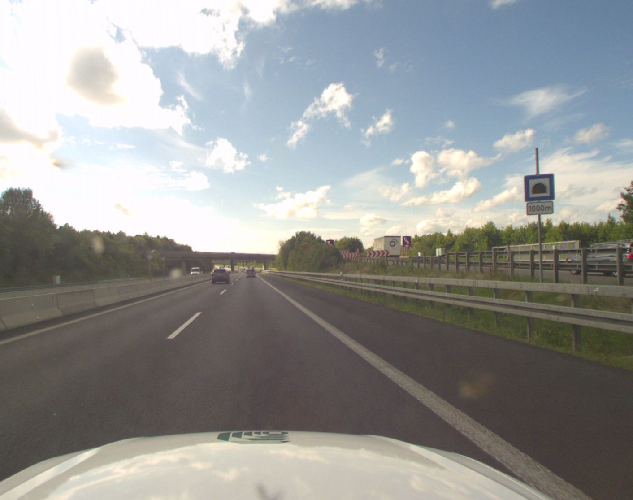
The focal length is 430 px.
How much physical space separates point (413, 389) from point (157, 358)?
420 cm

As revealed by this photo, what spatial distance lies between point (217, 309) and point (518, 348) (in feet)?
36.1

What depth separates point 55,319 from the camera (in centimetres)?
1246

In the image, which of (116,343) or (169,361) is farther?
(116,343)

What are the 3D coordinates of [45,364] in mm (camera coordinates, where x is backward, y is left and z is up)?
(-6441, 4466, -1851)

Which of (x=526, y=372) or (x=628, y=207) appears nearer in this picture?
(x=526, y=372)

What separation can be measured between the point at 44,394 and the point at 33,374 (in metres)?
1.25

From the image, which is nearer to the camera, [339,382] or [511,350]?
[339,382]

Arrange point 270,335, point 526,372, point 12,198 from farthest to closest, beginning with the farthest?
1. point 12,198
2. point 270,335
3. point 526,372

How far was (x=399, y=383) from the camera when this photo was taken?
587cm

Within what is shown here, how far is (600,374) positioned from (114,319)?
11853 mm

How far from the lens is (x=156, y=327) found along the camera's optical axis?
11.2 metres

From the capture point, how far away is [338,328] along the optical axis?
36.9ft

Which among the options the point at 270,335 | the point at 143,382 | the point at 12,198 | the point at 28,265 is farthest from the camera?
the point at 28,265

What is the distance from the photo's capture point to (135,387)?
5.38 meters

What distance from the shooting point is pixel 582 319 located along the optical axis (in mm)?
8681

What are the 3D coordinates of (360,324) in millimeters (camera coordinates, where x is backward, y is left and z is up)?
(-11844, -1048, -1982)

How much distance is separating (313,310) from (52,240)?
53069mm

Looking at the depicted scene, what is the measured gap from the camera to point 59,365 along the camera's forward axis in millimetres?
6323

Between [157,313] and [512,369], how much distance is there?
11519mm

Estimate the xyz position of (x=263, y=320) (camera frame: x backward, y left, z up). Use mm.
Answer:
(-12779, 1664, -2088)

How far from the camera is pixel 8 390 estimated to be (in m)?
4.99

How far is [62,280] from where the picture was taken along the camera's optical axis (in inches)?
2159
